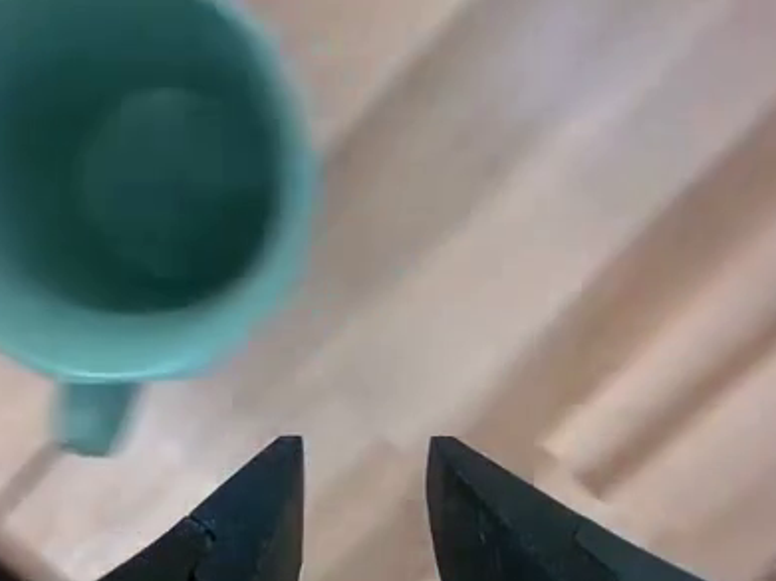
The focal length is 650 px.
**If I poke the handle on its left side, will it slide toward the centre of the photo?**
yes

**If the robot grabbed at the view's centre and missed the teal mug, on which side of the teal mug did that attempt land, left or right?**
right

